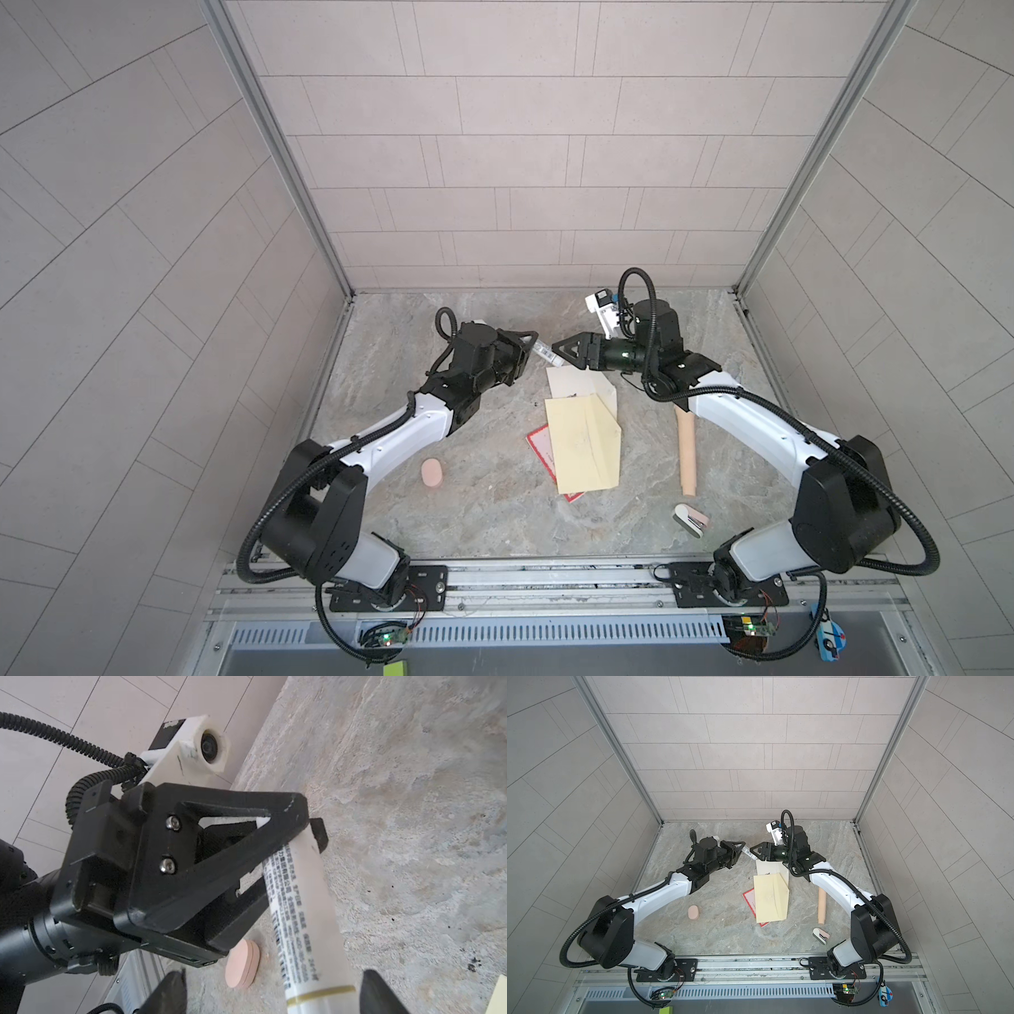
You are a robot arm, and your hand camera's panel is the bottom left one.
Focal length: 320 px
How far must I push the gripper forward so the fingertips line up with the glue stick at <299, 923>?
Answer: about 0.025 meters
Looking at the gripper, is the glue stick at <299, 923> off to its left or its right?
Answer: right
